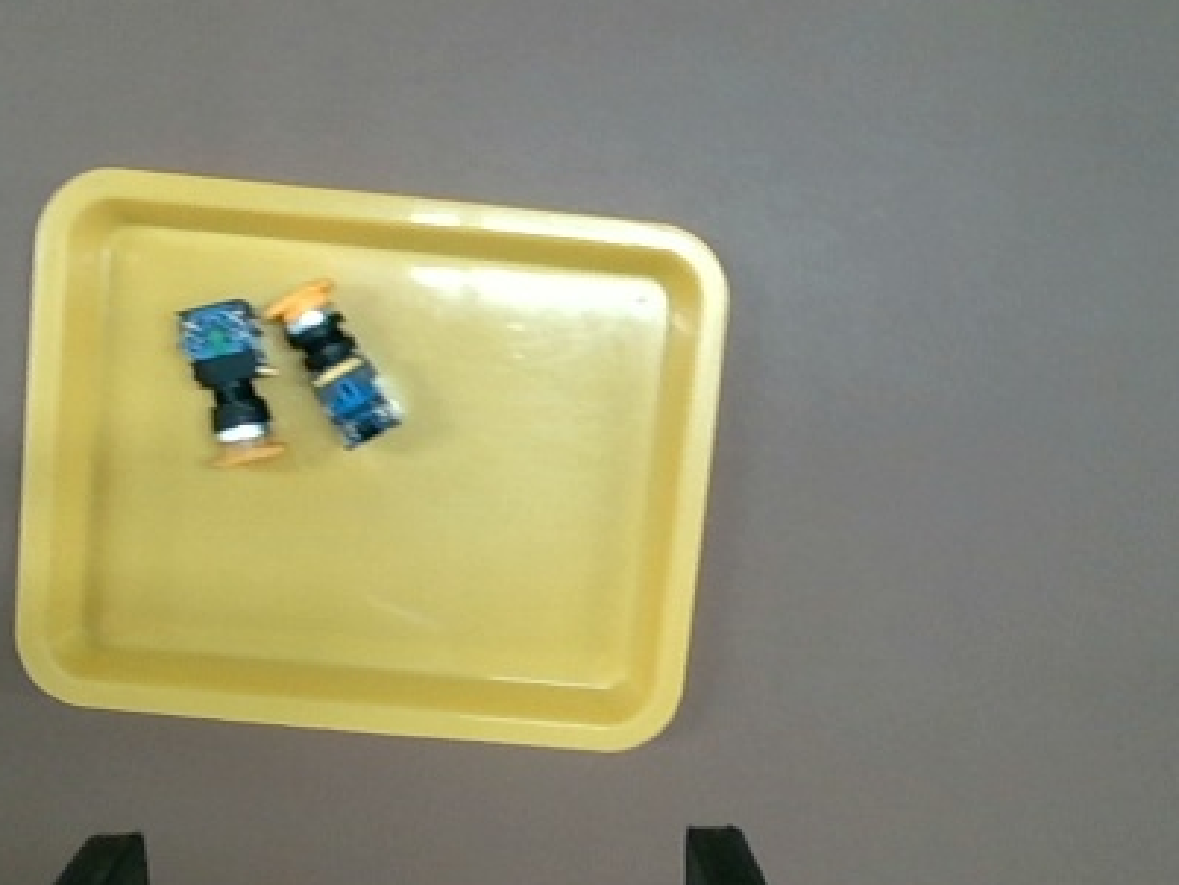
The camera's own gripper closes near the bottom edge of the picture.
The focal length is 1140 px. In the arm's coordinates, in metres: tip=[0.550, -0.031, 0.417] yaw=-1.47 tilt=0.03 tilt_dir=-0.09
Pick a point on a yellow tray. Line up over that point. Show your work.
Yellow tray: pixel (453, 581)
Where the gripper would land: (457, 494)
Gap right in the picture: about -0.004 m
Gap up in the picture: about -0.046 m
Picture right, in the arm's axes = (cos(yaw), sin(yaw)) = (cos(-1.47), sin(-1.47)) = (0.101, -0.995)
Picture up, in the arm's axes = (-sin(yaw), cos(yaw)) = (0.995, 0.101)
Move = gap right * picture right + gap up * picture up = -0.004 * (0.101, -0.995) + (-0.046) * (0.995, 0.101) = (-0.046, -0.001) m
Goal = tip + move = (0.550, -0.031) + (-0.046, -0.001) = (0.504, -0.032) m
Length of the move = sqrt((-0.046)^2 + (-0.001)^2) = 0.046 m
Already lined up (within 0.02 m)? 0.046 >= 0.02, so no
